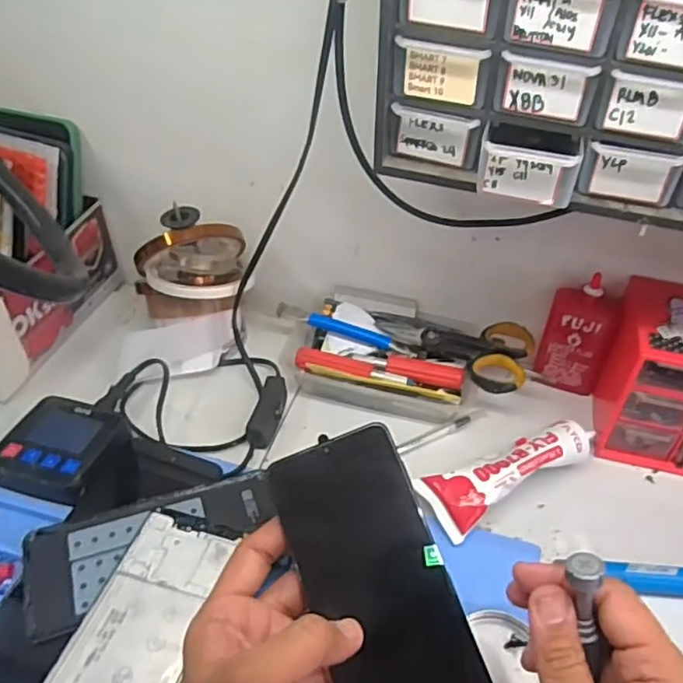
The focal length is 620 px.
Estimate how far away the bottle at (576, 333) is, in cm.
53.6
